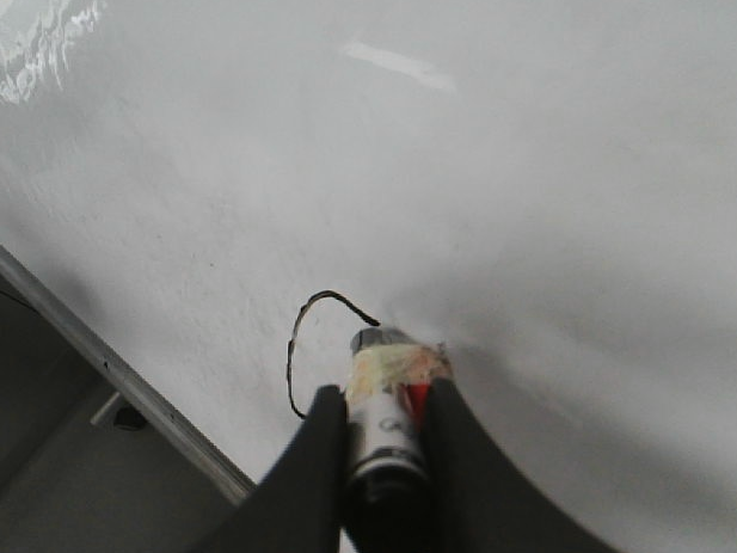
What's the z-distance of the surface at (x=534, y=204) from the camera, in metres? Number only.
0.174
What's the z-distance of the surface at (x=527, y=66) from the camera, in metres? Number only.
0.164
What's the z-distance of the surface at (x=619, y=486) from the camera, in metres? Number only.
0.180
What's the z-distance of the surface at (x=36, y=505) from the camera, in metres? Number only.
1.351
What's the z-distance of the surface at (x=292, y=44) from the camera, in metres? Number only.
0.213
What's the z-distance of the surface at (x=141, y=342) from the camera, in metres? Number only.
0.334
